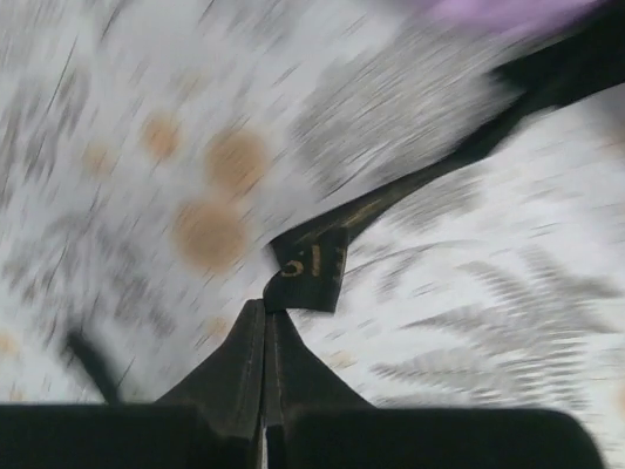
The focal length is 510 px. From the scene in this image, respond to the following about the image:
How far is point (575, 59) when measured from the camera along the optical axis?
19.7 centimetres

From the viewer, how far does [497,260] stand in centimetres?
24.2

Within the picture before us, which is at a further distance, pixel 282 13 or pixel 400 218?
pixel 400 218

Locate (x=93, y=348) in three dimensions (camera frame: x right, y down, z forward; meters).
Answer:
(-0.129, 0.067, 0.285)

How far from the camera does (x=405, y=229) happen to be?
0.242 meters

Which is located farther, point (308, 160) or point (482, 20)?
point (308, 160)

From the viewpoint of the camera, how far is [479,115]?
0.223 metres

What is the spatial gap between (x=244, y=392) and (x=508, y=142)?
0.185m

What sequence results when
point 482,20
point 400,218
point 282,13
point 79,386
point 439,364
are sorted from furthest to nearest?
point 79,386 > point 439,364 > point 400,218 > point 282,13 > point 482,20

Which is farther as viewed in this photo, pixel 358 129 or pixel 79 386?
pixel 79 386

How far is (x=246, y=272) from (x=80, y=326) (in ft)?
0.356

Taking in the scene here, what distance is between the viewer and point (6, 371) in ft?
0.980

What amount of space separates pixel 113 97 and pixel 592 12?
0.660 feet

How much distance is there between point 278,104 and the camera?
230 millimetres

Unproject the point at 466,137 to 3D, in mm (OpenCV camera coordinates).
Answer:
(67, -42, 226)

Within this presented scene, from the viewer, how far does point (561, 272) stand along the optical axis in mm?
241

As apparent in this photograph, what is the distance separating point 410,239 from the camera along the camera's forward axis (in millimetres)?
244

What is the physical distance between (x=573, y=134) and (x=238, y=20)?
152mm

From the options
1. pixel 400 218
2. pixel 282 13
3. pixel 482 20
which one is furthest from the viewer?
pixel 400 218

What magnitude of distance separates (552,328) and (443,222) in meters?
0.076

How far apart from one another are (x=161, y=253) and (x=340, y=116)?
11.6cm

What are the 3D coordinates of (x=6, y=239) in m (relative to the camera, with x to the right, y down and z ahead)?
(-0.171, 0.003, 0.269)

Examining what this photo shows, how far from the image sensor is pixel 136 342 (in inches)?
11.05
